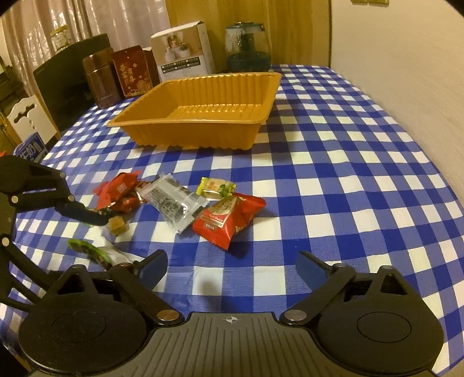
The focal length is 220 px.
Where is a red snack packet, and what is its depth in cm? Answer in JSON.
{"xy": [228, 216], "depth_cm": 19.6}
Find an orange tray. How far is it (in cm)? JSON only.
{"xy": [216, 110], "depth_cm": 41.8}
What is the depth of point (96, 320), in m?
0.045
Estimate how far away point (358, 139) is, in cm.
30.2
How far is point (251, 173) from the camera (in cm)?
27.5
